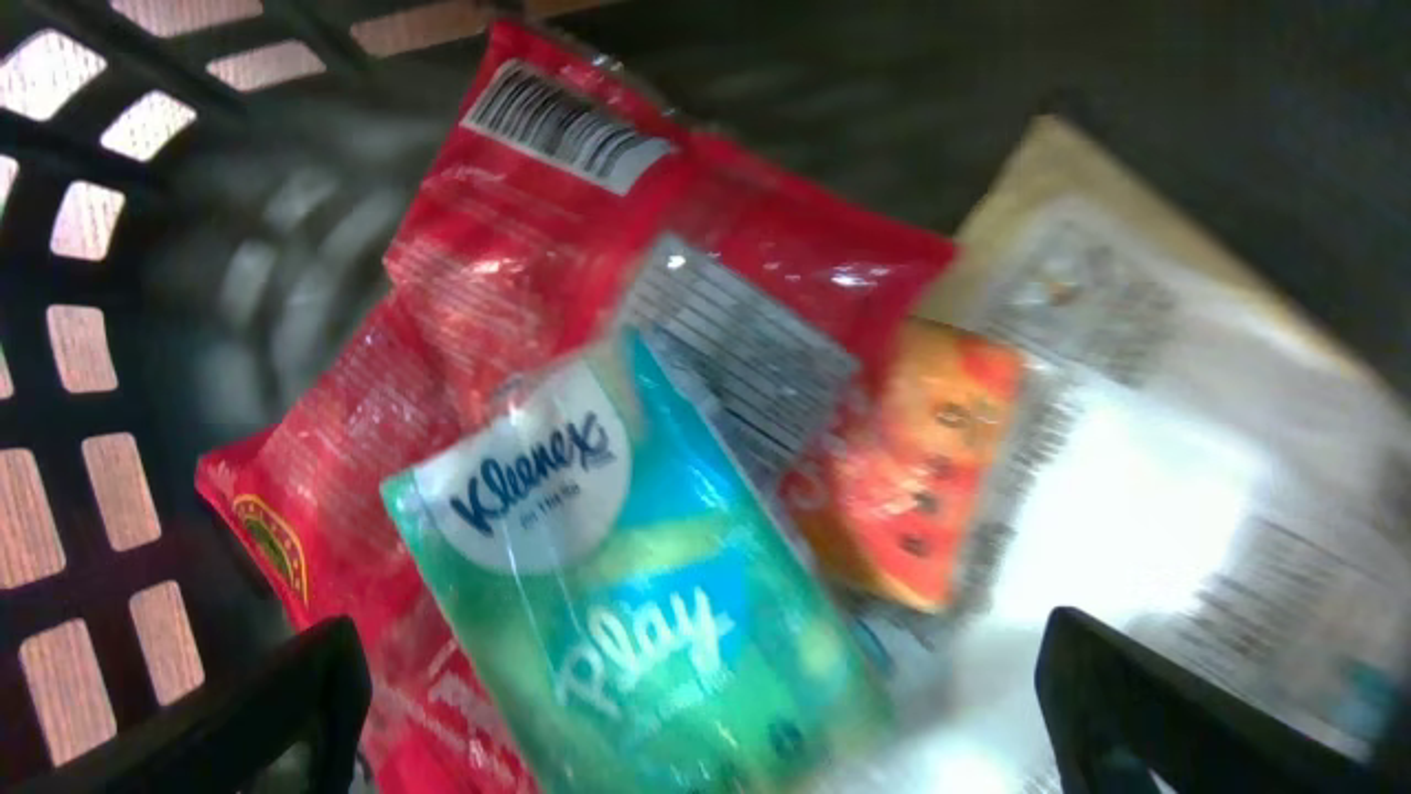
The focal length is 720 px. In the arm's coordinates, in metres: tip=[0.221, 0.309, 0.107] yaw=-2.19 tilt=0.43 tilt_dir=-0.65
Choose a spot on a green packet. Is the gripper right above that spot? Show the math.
Green packet: pixel (649, 627)
Spot straight below the gripper: (700, 618)
Gap right in the image ≈ -0.007 m
Gap up in the image ≈ -0.002 m
Image right, in the arm's axes = (cos(yaw), sin(yaw)) = (cos(-2.19), sin(-2.19)) = (-0.580, -0.814)
Image up, in the arm's axes = (-sin(yaw), cos(yaw)) = (0.814, -0.580)
Move = gap right × image right + gap up × image up = -0.007 × (-0.580, -0.814) + (-0.002) × (0.814, -0.580) = (0.002, 0.007) m
Goal = tip + move = (0.221, 0.309) + (0.002, 0.007) = (0.223, 0.316) m
Length of the move = √(0.002² + 0.007²) = 0.007 m
Lined up (within 0.02 m)? 0.007 < 0.02, so yes
